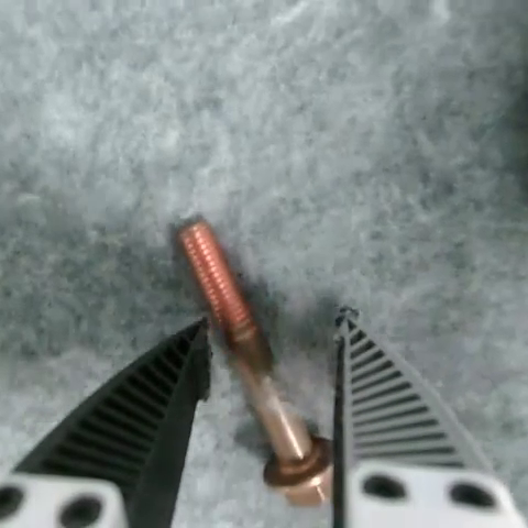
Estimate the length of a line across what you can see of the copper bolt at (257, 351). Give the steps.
Real size ≈ 7.0 cm
Opposite edges: (220, 246), (312, 505)
Size in pixels = √((312 - 220)² + (505 - 246)²) = 275 px
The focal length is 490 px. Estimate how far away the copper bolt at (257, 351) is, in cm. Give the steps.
Distance = focal length · real size / size in pixels = 490 · 7.0 / 275 = 12.5 cm
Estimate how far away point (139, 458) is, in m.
0.087
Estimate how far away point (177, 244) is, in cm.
12.9
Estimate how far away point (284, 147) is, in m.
0.125
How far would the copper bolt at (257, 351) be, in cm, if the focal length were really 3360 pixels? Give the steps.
Distance = focal length · real size / size in pixels = 3360 · 7.0 / 275 = 85.5 cm
